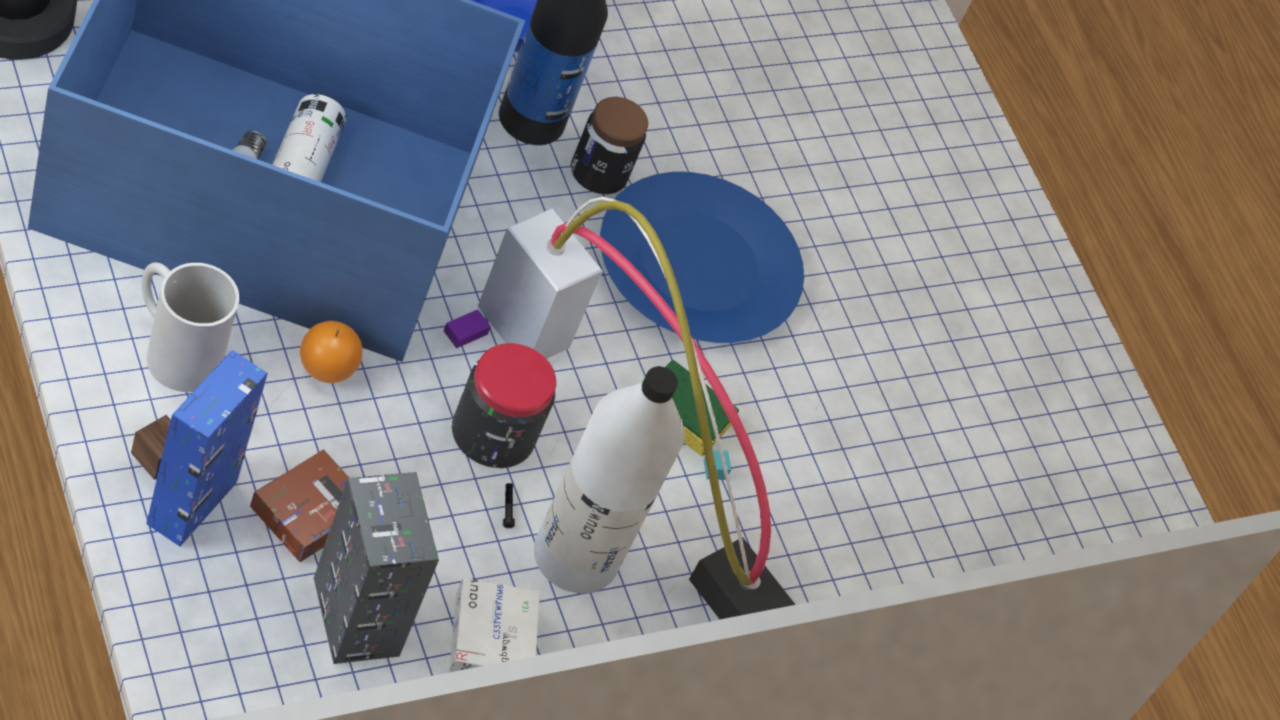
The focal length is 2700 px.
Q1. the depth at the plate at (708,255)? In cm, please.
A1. 294 cm

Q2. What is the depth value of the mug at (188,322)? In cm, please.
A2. 257 cm

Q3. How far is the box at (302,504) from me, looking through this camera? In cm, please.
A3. 259 cm

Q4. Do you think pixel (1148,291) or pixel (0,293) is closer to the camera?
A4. pixel (0,293)

